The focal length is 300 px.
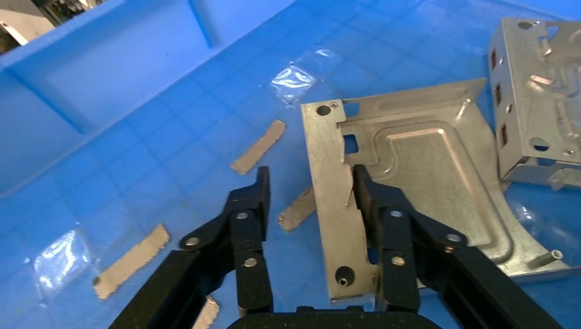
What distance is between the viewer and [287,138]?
23.1 centimetres

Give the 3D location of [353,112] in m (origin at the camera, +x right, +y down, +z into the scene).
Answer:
(0.046, -0.041, 0.217)

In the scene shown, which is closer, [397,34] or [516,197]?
[516,197]

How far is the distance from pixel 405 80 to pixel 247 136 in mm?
136

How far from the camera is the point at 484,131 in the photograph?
203mm

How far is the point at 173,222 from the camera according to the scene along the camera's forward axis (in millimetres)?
210

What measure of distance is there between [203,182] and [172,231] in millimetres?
41

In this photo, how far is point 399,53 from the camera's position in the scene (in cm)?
25.8

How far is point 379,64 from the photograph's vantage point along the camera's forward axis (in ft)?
0.840

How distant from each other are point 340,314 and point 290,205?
13.3cm

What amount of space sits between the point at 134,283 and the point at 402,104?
0.716 ft

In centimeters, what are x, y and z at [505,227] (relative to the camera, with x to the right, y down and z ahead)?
(12.3, 3.4, 17.0)

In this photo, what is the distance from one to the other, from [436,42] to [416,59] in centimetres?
2.7

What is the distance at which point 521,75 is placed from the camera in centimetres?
19.1

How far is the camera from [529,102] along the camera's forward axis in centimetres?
18.1

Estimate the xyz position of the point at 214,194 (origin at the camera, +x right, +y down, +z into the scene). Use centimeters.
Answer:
(-5.5, 1.9, 21.6)

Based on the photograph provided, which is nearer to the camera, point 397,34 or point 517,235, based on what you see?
point 517,235

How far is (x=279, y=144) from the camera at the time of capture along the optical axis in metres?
0.229

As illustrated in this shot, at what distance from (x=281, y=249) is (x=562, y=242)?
16.3cm

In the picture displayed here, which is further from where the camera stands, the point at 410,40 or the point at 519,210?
the point at 410,40

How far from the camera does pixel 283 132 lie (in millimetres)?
234
